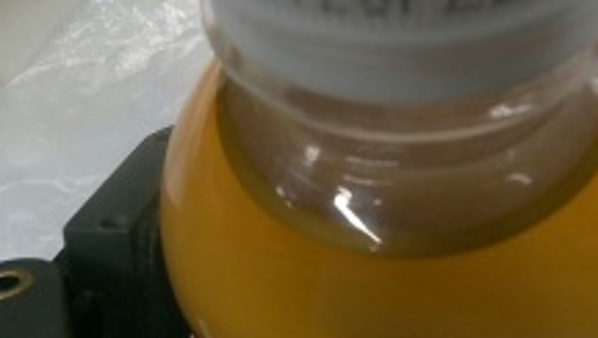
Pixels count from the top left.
[request] Tell me how far into the scene the bottle located at (427, 281) sits, measured from the camera. In millimetres, please.
[reply] 63 millimetres
[request] Tell me how far into the scene the surface at (300, 98) sits, measured from the camera. In millimetres, please.
[reply] 60 millimetres
[request] Tell me how far into the scene the surface at (236, 220) sits, measured from the camera. In millimetres, please.
[reply] 71 millimetres
